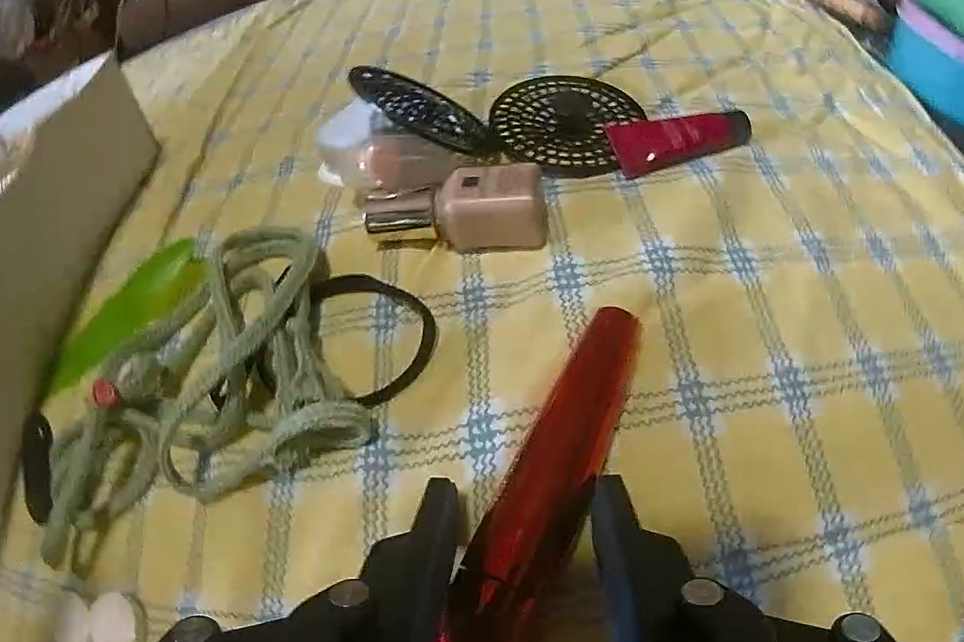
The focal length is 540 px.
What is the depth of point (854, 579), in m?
0.106
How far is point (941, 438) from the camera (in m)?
0.121
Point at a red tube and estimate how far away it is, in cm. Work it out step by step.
Location: (536, 501)
Edge pixels: (482, 518), (565, 558)
Size in pixels = sqrt((565 - 482)**2 + (558 - 518)**2) = 92 px
True size ~ 2.1 cm
Distance = focal length * true size / size in pixels = 540 * 2.1 / 92 = 12.3 cm
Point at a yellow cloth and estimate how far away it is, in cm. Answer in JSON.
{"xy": [796, 388], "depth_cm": 13.7}
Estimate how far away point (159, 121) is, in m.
0.273
